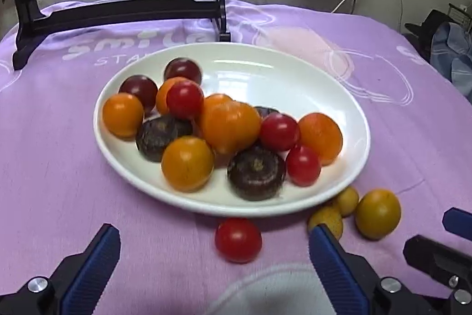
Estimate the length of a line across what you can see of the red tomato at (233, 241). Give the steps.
True span ≈ 3.0 cm
Edge pixels: (214, 241), (261, 241)
Apparent span = 261 − 214 = 47 px
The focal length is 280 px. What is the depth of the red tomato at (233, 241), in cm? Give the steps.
Depth = focal length × true span / apparent span = 280 × 3.0 / 47 = 17.9 cm
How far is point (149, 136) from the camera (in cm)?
21.2
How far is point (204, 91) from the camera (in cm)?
30.4
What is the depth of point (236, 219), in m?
0.17
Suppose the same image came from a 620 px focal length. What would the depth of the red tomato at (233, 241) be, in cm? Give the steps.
Depth = focal length × true span / apparent span = 620 × 3.0 / 47 = 39.6 cm
